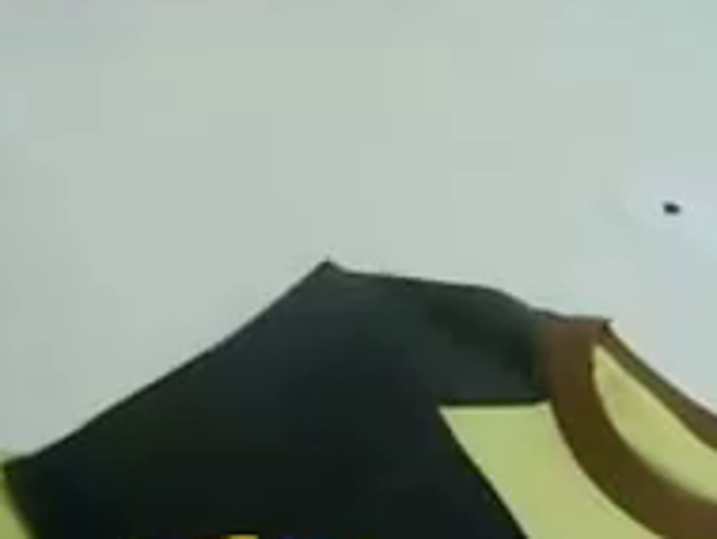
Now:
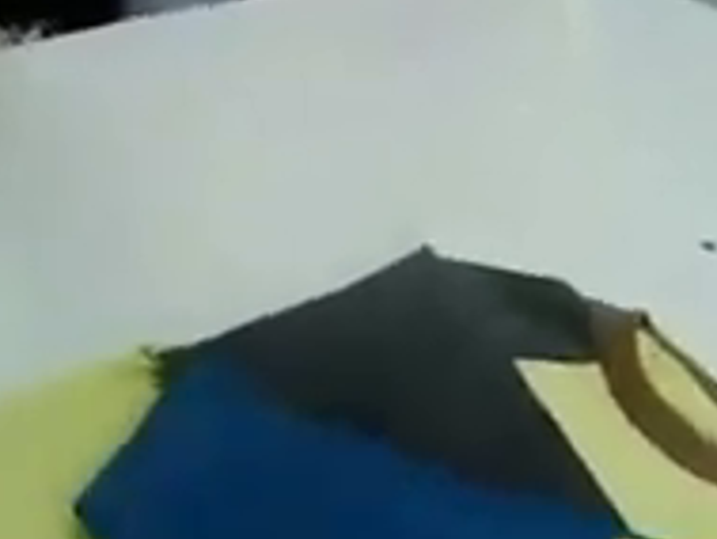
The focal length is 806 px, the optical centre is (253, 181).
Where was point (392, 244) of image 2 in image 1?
[290, 265]
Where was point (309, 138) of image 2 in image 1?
[188, 121]
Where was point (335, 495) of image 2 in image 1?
out of view
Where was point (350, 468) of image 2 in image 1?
out of view
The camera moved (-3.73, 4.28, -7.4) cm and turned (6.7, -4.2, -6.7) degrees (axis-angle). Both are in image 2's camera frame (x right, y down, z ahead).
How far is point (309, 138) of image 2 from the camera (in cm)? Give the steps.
Match in image 1: (188, 121)
Lens distortion: small
With the camera's turn undone = (188, 121) rotated by (-6.7, 4.2, 6.7) degrees = (249, 212)
Disparity in y = 212 - 138 = 74 px
Pixels from centre = 212 - 181 = 31 px
Depth = (focal length * move down - pixels from centre * move ahead) / disparity = (806 * 4.28 - 31 * (-7.4)) / 74 = (3449.68 - (-229.4)) / 74 = 3679.08 / 74 = 49.7 cm
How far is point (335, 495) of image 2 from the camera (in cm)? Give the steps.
Match in image 1: out of view, so can't triangulate
Depth by eye ~ 26.0 cm
